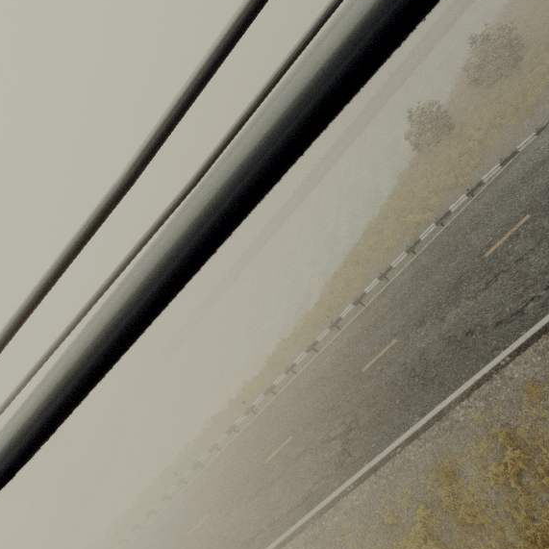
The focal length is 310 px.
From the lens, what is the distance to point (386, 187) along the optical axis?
2508cm

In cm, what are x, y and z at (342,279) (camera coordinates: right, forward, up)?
(477, 2139, -30)

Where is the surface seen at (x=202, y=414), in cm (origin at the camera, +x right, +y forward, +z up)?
(-673, 2950, -1308)

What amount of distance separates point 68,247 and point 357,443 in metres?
13.9

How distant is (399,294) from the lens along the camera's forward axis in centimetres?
1575

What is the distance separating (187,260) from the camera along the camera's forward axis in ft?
1.46

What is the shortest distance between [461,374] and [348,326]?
23.8 feet

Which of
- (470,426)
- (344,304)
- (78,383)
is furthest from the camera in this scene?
(344,304)

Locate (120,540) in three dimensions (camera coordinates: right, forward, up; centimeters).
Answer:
(-1163, 2435, -2010)

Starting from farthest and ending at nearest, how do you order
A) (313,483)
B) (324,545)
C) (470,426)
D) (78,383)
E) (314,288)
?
(314,288) → (313,483) → (324,545) → (470,426) → (78,383)

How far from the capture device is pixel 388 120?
3445 cm

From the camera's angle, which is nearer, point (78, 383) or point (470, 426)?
point (78, 383)

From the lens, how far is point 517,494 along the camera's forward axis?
8209 mm

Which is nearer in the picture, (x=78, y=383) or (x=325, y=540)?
(x=78, y=383)

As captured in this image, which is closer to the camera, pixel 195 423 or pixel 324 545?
pixel 324 545

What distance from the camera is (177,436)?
103 feet

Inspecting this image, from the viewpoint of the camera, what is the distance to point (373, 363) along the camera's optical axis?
1446cm

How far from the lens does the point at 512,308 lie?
10.7 metres

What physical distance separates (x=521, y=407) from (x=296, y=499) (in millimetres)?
9797

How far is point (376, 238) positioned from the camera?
20.7 m

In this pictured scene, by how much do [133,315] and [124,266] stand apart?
120 inches
